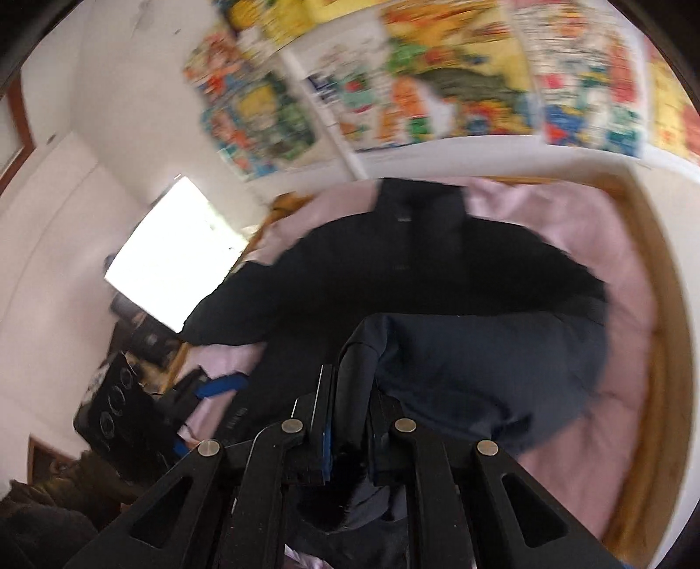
- the surface at (252,336) camera depth: 54.2 cm
- the surface at (292,248) depth (from camera): 55.1 cm
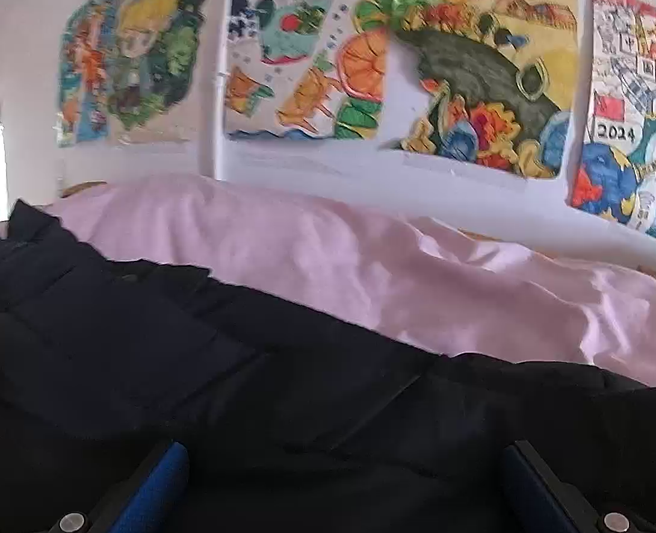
- the surface at (510,155) camera depth: 45.2 cm
- the surface at (575,149) depth (from camera): 41.0 cm
